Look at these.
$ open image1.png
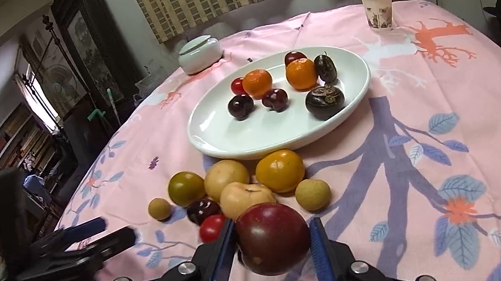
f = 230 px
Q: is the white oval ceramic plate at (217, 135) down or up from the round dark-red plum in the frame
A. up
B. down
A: A. up
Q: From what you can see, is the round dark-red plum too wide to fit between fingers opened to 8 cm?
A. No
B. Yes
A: A. No
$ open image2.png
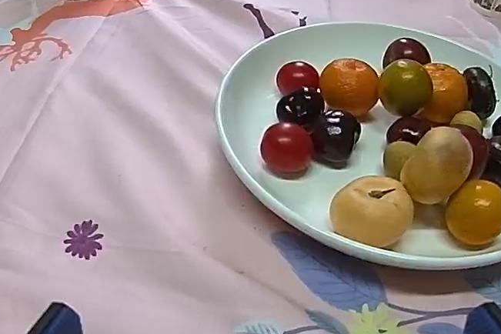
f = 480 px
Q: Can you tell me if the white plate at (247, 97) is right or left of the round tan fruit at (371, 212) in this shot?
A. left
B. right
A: A. left
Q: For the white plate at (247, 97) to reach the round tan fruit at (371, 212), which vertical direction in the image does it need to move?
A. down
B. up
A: A. down
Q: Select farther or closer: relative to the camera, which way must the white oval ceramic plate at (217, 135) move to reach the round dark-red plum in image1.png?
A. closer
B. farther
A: A. closer
